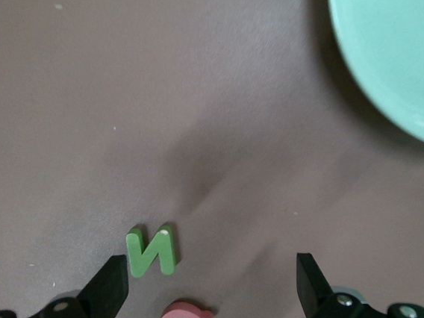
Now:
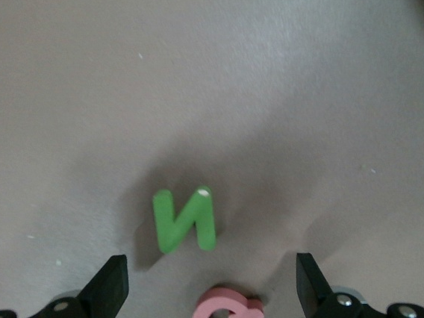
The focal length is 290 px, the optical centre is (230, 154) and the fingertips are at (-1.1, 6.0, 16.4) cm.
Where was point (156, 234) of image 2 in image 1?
[128, 262]
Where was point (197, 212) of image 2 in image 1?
[159, 246]
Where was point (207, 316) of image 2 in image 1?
out of view
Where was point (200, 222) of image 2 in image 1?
[162, 253]
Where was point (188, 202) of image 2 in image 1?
[152, 239]
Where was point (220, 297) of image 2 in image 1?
[179, 309]
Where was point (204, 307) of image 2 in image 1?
out of view
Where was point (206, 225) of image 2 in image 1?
[167, 255]
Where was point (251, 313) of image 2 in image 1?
out of view
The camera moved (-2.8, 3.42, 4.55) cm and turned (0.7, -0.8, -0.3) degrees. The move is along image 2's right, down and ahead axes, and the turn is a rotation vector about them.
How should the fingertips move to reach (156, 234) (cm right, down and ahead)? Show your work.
Match in image 1: (128, 262)
Lens distortion: small
Without the rotation = (128, 262) rotated by (-0.7, 0.8, 0.3) degrees = (131, 265)
Shift in y = 265 - 234 = 31 px
Pixels from centre = 265 - 154 = 111 px
Depth = (focal length * move down - pixels from centre * move ahead) / shift = (290 * 3.42 - 111 * 4.55) / 31 = (991.8 - 505.05) / 31 = 486.75 / 31 = 15.7 cm
Right of the camera = (x - centre x) * depth / focal length = (156 - 230) * 15.7 / 290 = -4.0 cm
Down from the camera = (y - centre y) * depth / focal length = (234 - 154) * 15.7 / 290 = 4.3 cm
From the fingertips = (right, down, depth) - fingertips = (-4.0, 4.3, 15.7) - (-1.1, 6.0, 16.4) = (-2.9, -1.7, -0.7) cm
Between the fingers? maybe
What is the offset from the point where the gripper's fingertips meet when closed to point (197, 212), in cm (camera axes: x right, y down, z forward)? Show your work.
Match in image 1: (159, 246)
Lens distortion: small
Without the rotation = (159, 246) rotated by (-0.7, 0.8, 0.3) degrees = (163, 249)
Shift in y = 249 - 212 = 37 px
Pixels from centre = 249 - 154 = 95 px
Depth = (focal length * move down - pixels from centre * move ahead) / shift = (290 * 3.42 - 95 * 4.55) / 37 = (991.8 - 432.25) / 37 = 559.55 / 37 = 15.1 cm
Right of the camera = (x - centre x) * depth / focal length = (197 - 230) * 15.1 / 290 = -1.7 cm
Down from the camera = (y - centre y) * depth / focal length = (212 - 154) * 15.1 / 290 = 3.0 cm
From the fingertips = (right, down, depth) - fingertips = (-1.7, 3.0, 15.1) - (-1.1, 6.0, 16.4) = (-0.6, -3.0, -1.3) cm
Between the fingers? no
